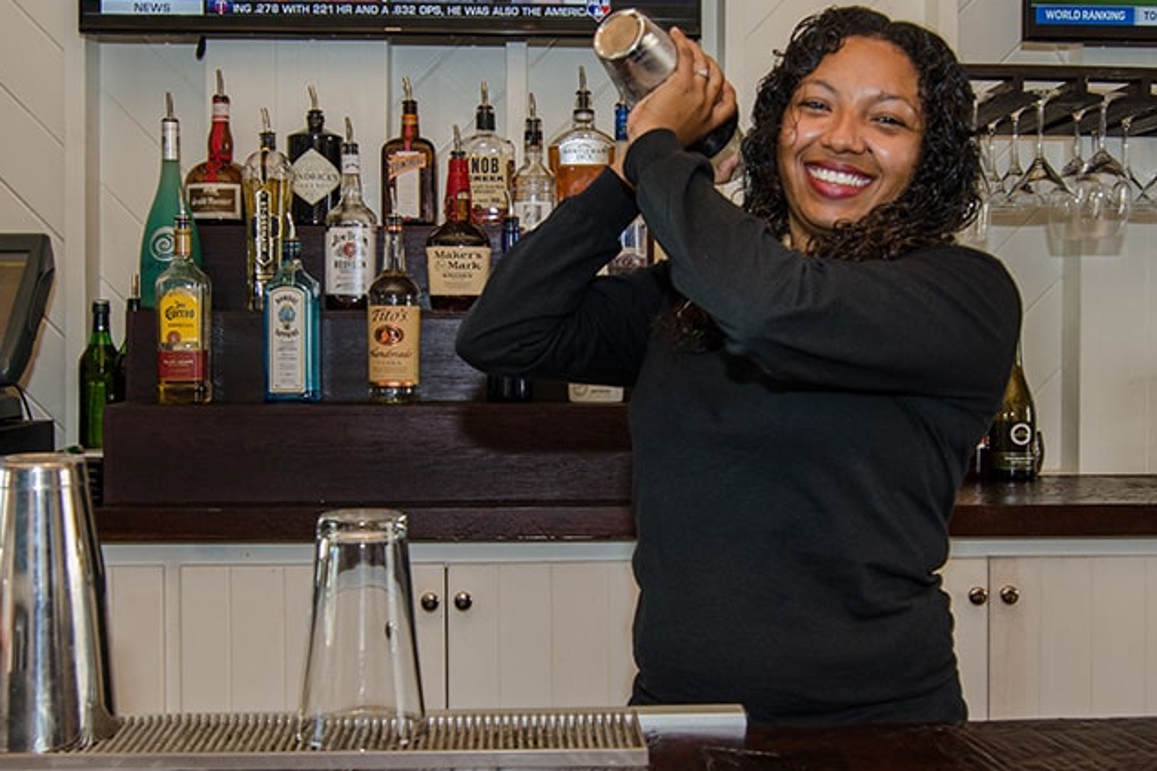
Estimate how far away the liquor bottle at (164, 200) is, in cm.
283.0
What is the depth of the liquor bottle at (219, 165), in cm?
275.8
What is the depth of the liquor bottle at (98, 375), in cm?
288.7
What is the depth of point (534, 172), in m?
2.734
